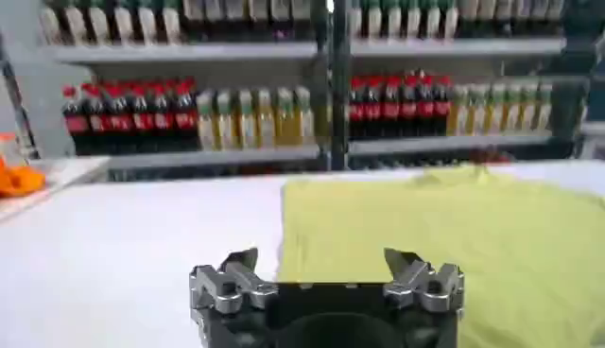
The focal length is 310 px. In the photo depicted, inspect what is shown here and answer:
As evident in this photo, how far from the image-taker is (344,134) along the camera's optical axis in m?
1.085

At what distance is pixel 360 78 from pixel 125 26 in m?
0.832

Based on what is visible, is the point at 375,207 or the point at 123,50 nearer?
the point at 375,207

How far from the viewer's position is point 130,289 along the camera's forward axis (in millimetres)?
340

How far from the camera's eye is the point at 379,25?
3.731 ft

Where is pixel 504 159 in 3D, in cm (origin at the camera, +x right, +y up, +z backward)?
(90.8, 8.5, -140.1)

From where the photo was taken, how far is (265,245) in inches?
16.61

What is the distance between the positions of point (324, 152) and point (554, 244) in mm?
800

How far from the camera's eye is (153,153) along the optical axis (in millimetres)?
1103

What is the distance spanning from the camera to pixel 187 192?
59.5 centimetres

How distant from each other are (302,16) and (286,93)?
0.885 feet

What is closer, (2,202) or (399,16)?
(2,202)

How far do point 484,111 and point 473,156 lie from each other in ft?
0.852

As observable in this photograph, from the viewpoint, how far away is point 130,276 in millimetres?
361

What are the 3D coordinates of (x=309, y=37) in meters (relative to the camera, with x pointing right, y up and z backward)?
(0.022, 0.503, -1.114)

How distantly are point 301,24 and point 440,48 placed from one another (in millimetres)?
525

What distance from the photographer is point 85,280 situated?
357mm

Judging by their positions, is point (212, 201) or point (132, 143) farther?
point (132, 143)

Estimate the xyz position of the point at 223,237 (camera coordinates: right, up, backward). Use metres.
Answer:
(-0.113, -0.085, -0.443)

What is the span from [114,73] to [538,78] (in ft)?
6.022

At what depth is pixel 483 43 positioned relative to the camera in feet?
3.852

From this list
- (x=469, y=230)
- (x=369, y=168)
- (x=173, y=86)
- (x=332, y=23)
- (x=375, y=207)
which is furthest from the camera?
(x=369, y=168)

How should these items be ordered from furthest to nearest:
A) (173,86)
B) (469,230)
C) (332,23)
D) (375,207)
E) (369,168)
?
(369,168)
(173,86)
(332,23)
(375,207)
(469,230)
